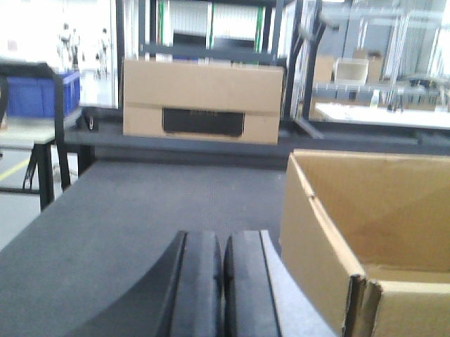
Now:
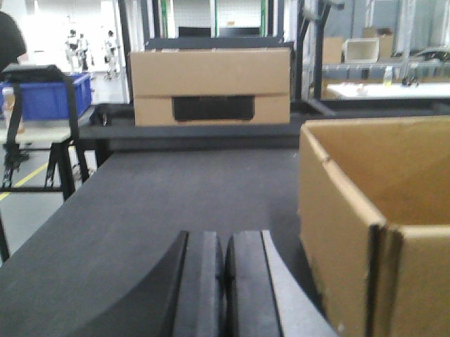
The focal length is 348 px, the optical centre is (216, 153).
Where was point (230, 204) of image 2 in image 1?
[213, 224]
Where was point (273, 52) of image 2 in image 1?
[266, 71]
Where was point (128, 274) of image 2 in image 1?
[104, 293]
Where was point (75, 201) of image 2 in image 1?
[54, 211]
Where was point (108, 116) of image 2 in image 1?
[95, 119]
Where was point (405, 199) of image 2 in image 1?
[384, 234]
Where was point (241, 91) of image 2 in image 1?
[232, 108]
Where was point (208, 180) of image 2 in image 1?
[192, 196]
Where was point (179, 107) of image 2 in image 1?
[169, 118]
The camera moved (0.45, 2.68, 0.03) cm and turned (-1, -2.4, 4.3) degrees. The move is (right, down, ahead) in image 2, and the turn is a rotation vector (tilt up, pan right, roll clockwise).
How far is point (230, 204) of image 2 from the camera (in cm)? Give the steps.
Same point in image 1: (213, 224)
Lens distortion: small
Corrected for the turn = (213, 224) rotated by (1, 2.4, -4.3) degrees = (233, 217)
Shift in y = 217 - 204 = 13 px
Pixels from centre = 217 - 153 = 64 px
Depth = (focal length × move down - pixels from centre × move ahead) / shift = (348 × 2.68 - 64 × 0.03) / 13 = (932.64 - 1.92) / 13 = 930.72 / 13 = 71.6 cm
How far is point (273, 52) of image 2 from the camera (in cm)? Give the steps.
Same point in image 1: (266, 71)
Lens distortion: small
Corrected for the turn = (266, 71) rotated by (1, 2.4, -4.3) degrees = (275, 60)
Shift in y = 60 - 52 = 8 px, too small to triangulate
Depth by eye ≈ 101.7 cm
